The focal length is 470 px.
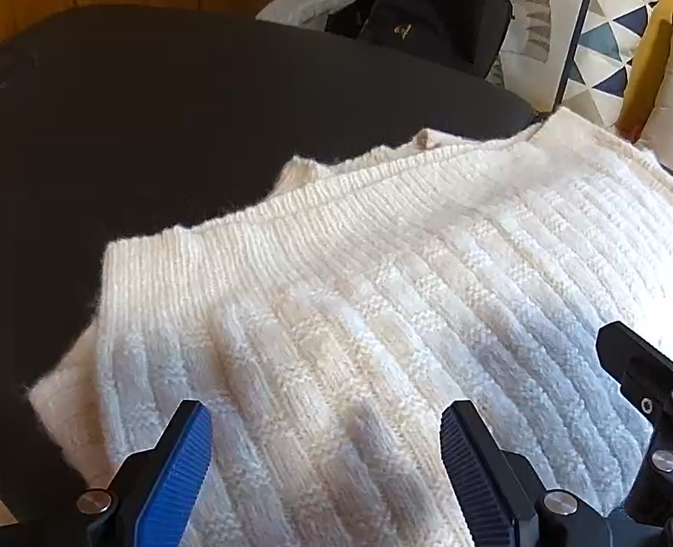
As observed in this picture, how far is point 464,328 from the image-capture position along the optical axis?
0.220 metres

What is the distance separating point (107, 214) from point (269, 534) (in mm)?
260

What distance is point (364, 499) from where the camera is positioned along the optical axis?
16.9 cm

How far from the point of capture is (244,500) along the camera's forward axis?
0.169 meters

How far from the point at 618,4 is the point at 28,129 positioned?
882 millimetres

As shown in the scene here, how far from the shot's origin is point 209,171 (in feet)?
1.155

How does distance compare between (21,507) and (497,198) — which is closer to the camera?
(21,507)

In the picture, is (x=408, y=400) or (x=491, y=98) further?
(x=491, y=98)

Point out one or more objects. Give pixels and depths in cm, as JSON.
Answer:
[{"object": "cream ribbed knit sweater", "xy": [370, 315], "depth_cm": 22.3}, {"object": "black table", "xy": [88, 139], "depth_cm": 38.6}]

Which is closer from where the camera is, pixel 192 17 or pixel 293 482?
pixel 293 482

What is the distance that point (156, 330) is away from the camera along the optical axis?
221 mm

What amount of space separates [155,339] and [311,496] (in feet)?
0.355

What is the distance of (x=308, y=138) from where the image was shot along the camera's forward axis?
0.383 m

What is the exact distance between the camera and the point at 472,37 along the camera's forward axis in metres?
0.650

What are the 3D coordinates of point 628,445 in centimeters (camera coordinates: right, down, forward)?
(13.8, 7.9, 17.8)

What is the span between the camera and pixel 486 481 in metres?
0.086

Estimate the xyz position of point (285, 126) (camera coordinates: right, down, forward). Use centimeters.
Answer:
(-4.4, -12.9, 39.5)

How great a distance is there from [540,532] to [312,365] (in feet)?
0.465
